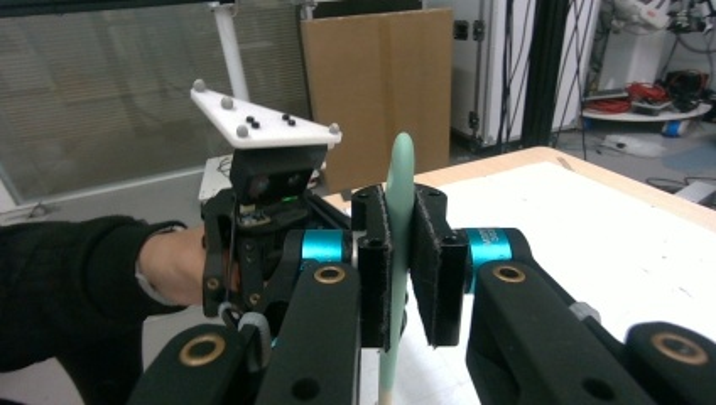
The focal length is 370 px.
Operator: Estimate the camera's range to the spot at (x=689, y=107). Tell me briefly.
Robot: Its depth is about 2.50 m.
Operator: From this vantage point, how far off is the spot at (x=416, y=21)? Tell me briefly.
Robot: Around 1.78 m.
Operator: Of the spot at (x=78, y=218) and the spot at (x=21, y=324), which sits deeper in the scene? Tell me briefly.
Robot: My answer is the spot at (x=78, y=218).
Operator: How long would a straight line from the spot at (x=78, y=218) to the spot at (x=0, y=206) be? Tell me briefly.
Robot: ~0.53 m
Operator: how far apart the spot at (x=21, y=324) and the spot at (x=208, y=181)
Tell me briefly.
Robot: Roughly 1.87 m.
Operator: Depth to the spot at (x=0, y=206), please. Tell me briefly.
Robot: I'd say 2.09 m.
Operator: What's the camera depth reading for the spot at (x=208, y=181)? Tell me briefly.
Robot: Approximately 2.06 m.
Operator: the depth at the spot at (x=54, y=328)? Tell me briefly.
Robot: Around 0.30 m.
